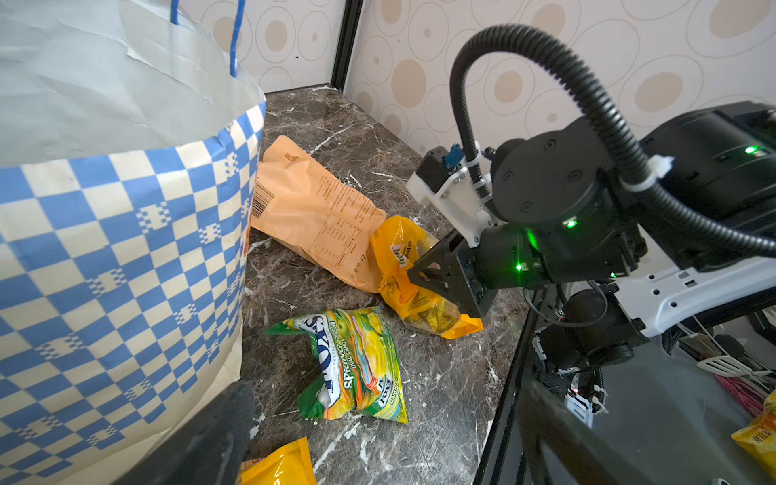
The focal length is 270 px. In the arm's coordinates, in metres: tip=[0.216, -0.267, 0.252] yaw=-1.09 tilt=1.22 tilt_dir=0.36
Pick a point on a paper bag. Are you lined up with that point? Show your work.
Paper bag: pixel (313, 213)
Where the gripper would land if lowered vertically: (306, 461)
Error right in the picture ≈ -0.041 m (measured in the arm's xy plane; from this camera angle, the point appears right of the landing spot)
Error up in the picture ≈ 0.276 m
Picture right, in the arm's axes = (cos(yaw), sin(yaw)) = (cos(-1.09), sin(-1.09)) = (0.462, -0.887)
Picture up, in the arm's axes = (-sin(yaw), cos(yaw)) = (0.887, 0.462)
Move = error right × picture right + error up × picture up = -0.041 × (0.462, -0.887) + 0.276 × (0.887, 0.462) = (0.226, 0.164) m
New position = tip + move = (0.216, -0.267) + (0.226, 0.164) = (0.442, -0.103) m
Distance to move = √(0.226² + 0.164²) = 0.279 m
Lined up (within 0.02 m)? 0.279 ≥ 0.02, so no
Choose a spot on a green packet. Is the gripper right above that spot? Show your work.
Green packet: pixel (357, 382)
Where the gripper would land if lowered vertically: (306, 461)
Error right in the picture ≈ 0.035 m
Error up in the picture ≈ 0.056 m
Picture right, in the arm's axes = (cos(yaw), sin(yaw)) = (cos(-1.09), sin(-1.09)) = (0.462, -0.887)
Picture up, in the arm's axes = (-sin(yaw), cos(yaw)) = (0.887, 0.462)
Move = error right × picture right + error up × picture up = 0.035 × (0.462, -0.887) + 0.056 × (0.887, 0.462) = (0.066, -0.005) m
New position = tip + move = (0.216, -0.267) + (0.066, -0.005) = (0.282, -0.272) m
Distance to move = √(0.066² + (-0.005)²) = 0.066 m
Lined up (within 0.02 m)? 0.066 ≥ 0.02, so no
